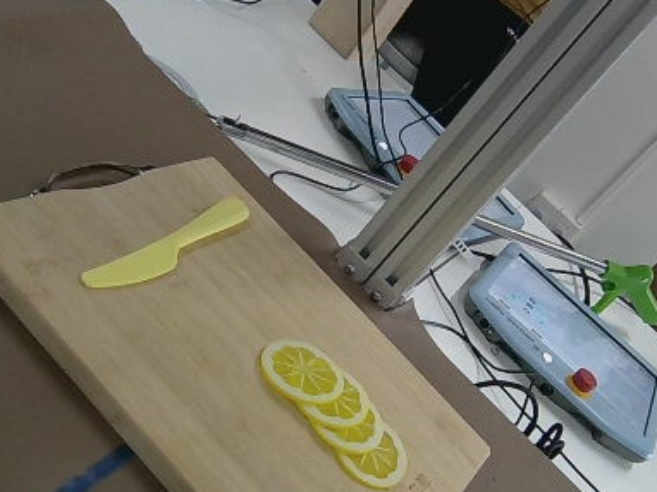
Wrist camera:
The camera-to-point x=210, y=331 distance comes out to 523 mm.
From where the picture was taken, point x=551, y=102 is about 562 mm away.
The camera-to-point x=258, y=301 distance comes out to 570 mm.
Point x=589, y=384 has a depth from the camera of 912 mm.
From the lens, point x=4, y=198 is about 532 mm away.
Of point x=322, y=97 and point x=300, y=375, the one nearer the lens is point x=300, y=375.
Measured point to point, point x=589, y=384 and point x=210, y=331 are 557 mm apart.
